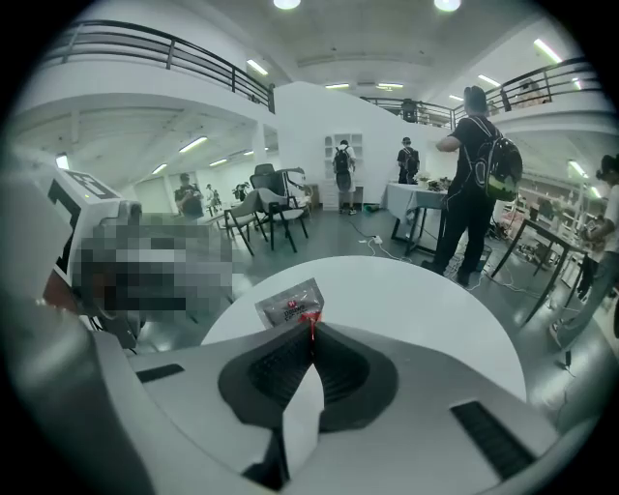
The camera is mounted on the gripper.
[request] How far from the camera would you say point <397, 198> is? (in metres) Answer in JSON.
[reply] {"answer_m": 1.46}
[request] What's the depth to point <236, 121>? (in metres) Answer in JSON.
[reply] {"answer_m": 2.85}
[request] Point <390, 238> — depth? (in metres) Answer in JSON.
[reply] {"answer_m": 2.05}
